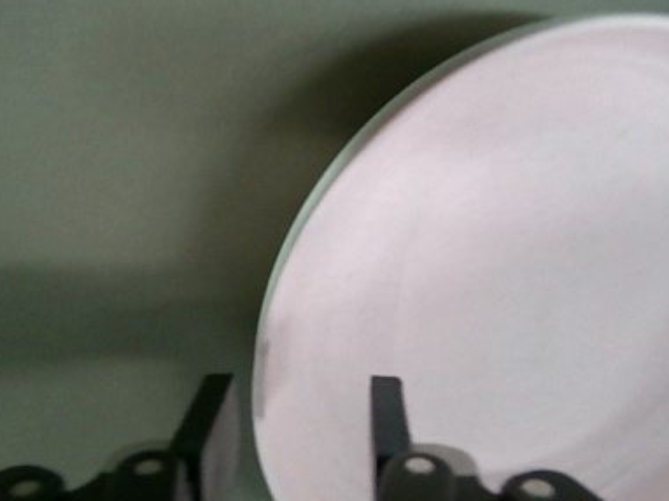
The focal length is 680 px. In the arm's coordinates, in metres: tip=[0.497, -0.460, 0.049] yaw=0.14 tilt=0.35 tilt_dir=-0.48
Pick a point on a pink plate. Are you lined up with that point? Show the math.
Pink plate: at (580, 235)
Where the gripper would land: (285, 400)
Error right in the image ≈ 0.096 m
Error up in the image ≈ 0.031 m
Image right, in the arm's axes = (cos(yaw), sin(yaw)) = (cos(0.14), sin(0.14)) = (0.990, 0.140)
Image up, in the arm's axes = (-sin(yaw), cos(yaw)) = (-0.140, 0.990)
Move = error right × image right + error up × image up = 0.096 × (0.990, 0.140) + 0.031 × (-0.140, 0.990) = (0.091, 0.044) m
Target = tip + move = (0.497, -0.460) + (0.091, 0.044) = (0.588, -0.416) m
Distance to move = √(0.091² + 0.044²) = 0.101 m
Lined up (within 0.02 m)? 0.101 ≥ 0.02, so no
